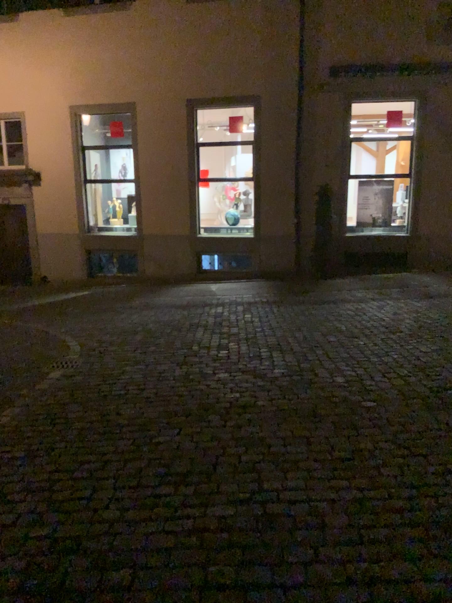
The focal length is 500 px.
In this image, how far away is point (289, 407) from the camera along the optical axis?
4.15 m

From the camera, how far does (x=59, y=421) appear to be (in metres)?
4.12

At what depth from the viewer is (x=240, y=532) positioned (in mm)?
2496

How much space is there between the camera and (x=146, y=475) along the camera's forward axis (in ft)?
10.3

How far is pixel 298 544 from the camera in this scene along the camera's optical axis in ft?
7.86

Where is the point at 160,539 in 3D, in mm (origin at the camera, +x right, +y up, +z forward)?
(-321, -1206, 2488)

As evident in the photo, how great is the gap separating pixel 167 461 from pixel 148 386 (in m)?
1.64

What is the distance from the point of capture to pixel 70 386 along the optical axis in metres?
4.98

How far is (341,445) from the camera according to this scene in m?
3.41

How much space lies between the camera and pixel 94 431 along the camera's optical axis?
389 centimetres

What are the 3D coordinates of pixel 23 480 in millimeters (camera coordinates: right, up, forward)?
(-1262, -1162, 3156)

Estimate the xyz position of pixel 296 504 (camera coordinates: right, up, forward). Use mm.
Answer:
(387, -1132, 2729)

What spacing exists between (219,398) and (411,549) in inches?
93.1

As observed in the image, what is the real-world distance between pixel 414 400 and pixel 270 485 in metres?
1.75

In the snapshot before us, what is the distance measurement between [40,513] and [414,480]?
2.11 metres

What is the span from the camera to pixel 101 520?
267 centimetres
